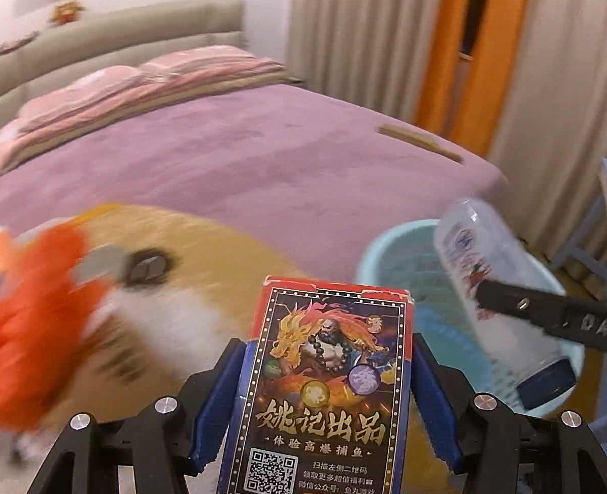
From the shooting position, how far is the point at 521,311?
130 mm

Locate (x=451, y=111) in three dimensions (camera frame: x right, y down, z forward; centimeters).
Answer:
(86.5, -82.6, 159.1)

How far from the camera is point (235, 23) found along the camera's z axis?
185.1cm

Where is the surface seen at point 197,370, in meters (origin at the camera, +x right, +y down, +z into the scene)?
(-0.071, 0.079, 0.186)

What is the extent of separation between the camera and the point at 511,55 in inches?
44.77

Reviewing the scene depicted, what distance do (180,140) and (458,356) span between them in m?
1.017

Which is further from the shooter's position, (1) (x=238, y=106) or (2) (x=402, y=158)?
(1) (x=238, y=106)

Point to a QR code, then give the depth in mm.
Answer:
[271, 474], 76 mm

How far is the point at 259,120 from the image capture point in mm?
1141

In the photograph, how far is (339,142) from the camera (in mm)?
998

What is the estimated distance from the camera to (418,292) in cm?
42.7

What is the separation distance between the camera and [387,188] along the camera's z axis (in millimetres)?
774

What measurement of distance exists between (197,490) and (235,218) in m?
0.545

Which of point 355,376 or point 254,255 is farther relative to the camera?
point 254,255

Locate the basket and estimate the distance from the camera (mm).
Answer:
[381,253], 314 mm

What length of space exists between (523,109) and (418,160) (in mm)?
911

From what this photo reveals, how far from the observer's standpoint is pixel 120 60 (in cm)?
140.6

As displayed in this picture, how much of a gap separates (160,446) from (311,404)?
4.9cm

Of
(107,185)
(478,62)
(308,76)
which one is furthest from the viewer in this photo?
(308,76)
